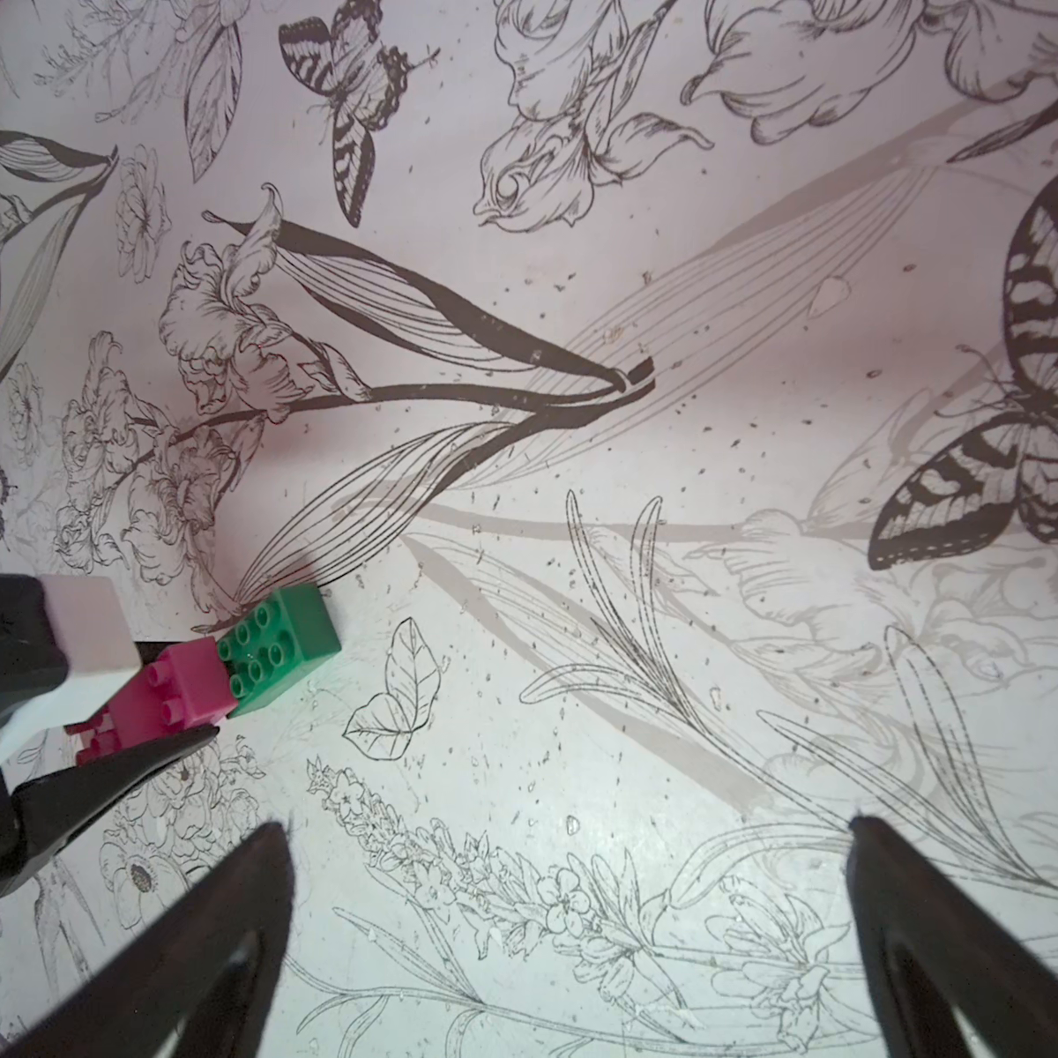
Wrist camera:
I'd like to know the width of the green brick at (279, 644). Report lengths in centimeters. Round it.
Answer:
3 cm
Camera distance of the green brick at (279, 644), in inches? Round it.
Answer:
10 in
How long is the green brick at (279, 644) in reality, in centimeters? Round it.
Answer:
5 cm
